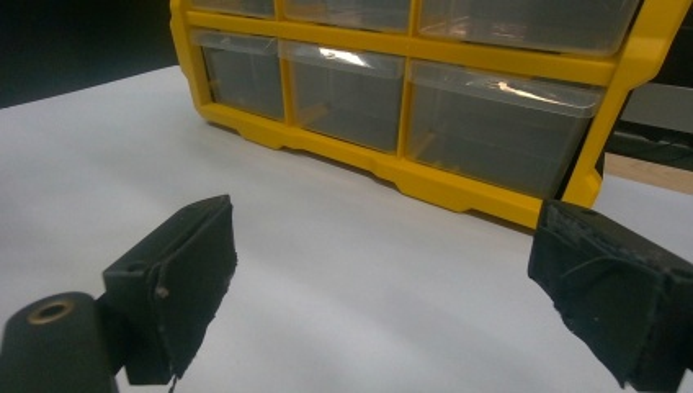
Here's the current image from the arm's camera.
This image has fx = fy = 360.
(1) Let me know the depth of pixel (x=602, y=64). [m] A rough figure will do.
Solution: 0.19 m
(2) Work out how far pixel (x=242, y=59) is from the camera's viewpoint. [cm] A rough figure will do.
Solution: 34 cm
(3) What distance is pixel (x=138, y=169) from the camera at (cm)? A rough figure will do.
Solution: 33 cm
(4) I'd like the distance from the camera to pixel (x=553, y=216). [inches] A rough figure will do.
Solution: 3 in
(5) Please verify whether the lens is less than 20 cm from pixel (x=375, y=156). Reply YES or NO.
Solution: NO
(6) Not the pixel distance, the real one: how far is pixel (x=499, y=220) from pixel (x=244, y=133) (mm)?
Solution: 260 mm
